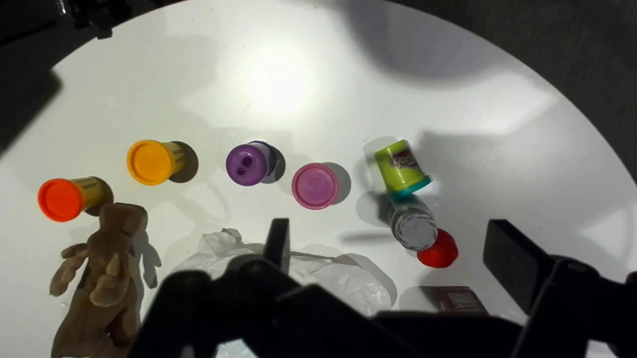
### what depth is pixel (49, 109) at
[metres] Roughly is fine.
0.45

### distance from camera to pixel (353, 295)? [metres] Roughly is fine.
0.42

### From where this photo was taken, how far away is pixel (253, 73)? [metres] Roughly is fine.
0.42

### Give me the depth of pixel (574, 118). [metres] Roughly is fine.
0.40

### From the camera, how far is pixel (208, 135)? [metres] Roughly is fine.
0.44

